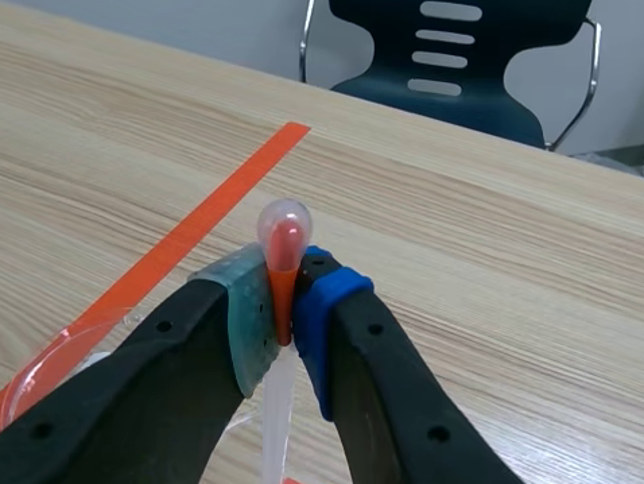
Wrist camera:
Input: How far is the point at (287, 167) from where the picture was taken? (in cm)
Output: From the viewpoint of this photo, the point at (287, 167) is 37.3 cm away.
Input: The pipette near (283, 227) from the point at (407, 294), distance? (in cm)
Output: A string stretched from the pipette near (283, 227) to the point at (407, 294) would measure 19.3 cm.
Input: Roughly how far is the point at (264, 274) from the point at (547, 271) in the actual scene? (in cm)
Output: In the real scene, the point at (264, 274) and the point at (547, 271) are separated by 24.4 cm, point to point.
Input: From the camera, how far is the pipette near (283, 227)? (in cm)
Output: The camera sees the pipette near (283, 227) at a depth of 10.9 cm.
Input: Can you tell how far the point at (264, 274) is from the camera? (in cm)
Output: The point at (264, 274) lies at roughly 11.5 cm from the camera.
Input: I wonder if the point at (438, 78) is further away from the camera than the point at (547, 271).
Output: yes
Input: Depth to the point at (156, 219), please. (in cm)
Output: The depth of the point at (156, 219) is 32.6 cm.
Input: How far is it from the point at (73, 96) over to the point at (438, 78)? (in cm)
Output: The point at (73, 96) and the point at (438, 78) are 79.7 cm apart.
